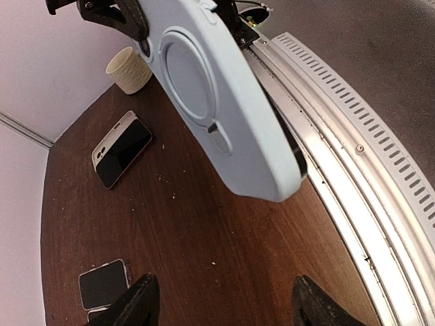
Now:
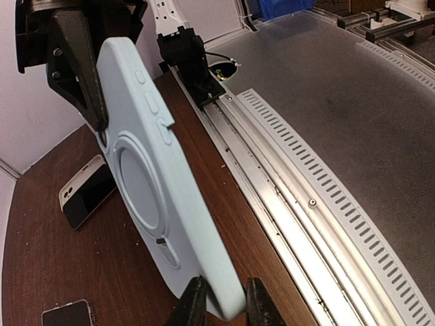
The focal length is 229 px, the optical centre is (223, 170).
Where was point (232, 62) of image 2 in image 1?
[264, 8]
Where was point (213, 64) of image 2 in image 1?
[243, 10]
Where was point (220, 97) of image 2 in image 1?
[254, 42]
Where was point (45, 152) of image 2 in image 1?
[76, 118]
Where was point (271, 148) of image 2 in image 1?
[313, 91]
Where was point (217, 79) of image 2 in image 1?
[249, 25]
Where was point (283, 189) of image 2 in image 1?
[327, 133]
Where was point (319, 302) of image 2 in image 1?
[366, 259]
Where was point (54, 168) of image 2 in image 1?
[85, 131]
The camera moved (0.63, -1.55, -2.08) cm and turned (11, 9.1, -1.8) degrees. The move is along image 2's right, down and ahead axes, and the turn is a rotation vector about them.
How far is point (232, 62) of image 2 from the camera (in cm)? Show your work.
Match in image 1: (264, 8)
Lens distortion: too large to triangulate
Estimated depth ≈ 53.9 cm
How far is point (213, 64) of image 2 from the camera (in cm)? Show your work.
Match in image 1: (243, 10)
Lens distortion: too large to triangulate
Estimated depth ≈ 56.4 cm
